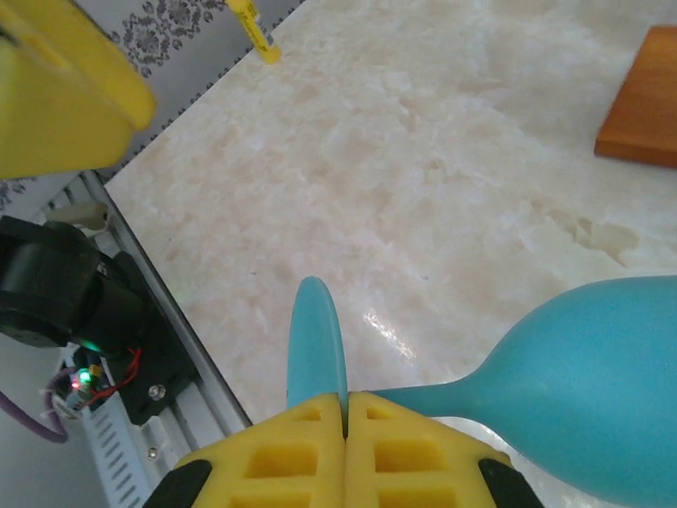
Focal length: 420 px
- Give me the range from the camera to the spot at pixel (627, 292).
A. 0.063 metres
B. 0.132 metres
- B
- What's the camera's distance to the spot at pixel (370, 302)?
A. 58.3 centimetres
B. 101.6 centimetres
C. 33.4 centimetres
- C
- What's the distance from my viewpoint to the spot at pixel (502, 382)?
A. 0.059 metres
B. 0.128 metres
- B
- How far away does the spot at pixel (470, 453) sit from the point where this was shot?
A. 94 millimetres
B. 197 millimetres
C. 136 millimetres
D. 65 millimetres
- D
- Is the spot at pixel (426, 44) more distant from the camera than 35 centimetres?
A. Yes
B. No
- A
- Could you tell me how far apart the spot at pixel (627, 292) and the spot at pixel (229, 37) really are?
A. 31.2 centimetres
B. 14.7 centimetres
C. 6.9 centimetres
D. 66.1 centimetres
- D
